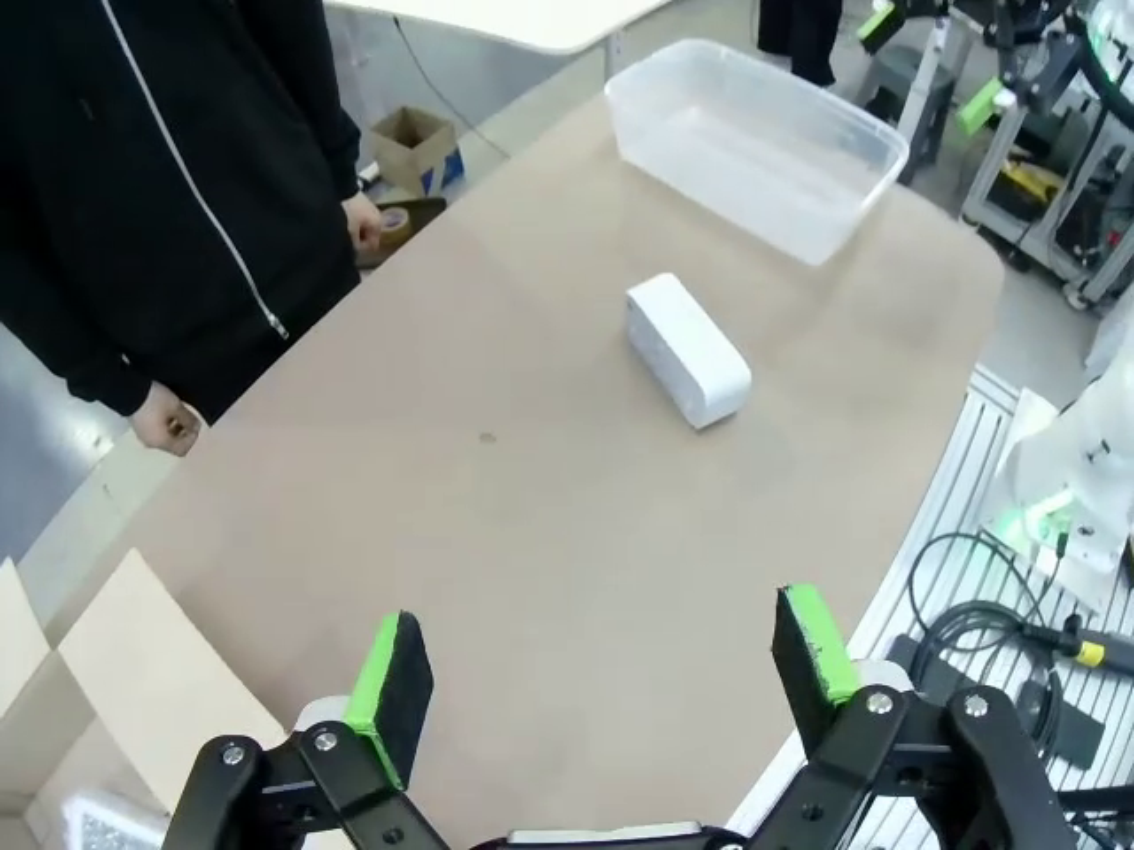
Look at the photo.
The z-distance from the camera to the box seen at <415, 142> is 202 centimetres.
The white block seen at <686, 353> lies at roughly 52 centimetres from the camera.
